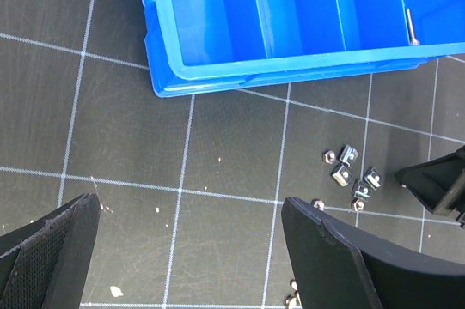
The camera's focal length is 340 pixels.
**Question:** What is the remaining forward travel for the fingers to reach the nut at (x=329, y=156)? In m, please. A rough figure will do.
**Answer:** 0.16 m.

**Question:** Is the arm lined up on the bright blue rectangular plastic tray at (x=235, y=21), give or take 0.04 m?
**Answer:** No.

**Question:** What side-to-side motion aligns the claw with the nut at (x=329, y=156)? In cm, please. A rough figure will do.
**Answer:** Right: 15 cm.

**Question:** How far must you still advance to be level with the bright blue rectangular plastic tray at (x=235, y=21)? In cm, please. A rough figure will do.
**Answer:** 23 cm.

